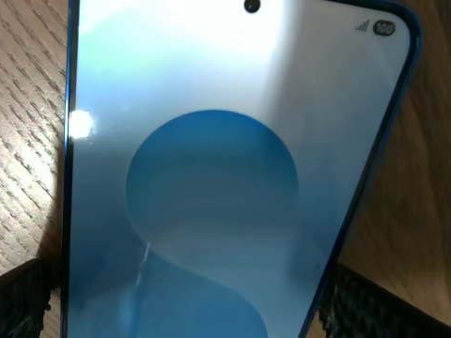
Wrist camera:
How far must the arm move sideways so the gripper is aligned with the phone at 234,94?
13mm right
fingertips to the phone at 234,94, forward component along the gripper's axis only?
6mm
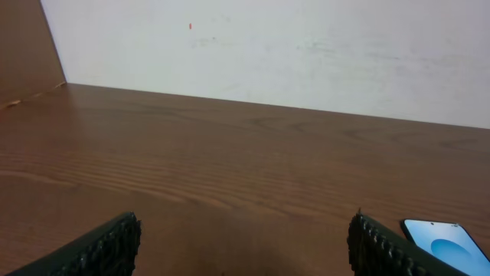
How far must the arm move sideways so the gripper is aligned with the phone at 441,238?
235mm right
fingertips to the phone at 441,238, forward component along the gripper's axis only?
143mm
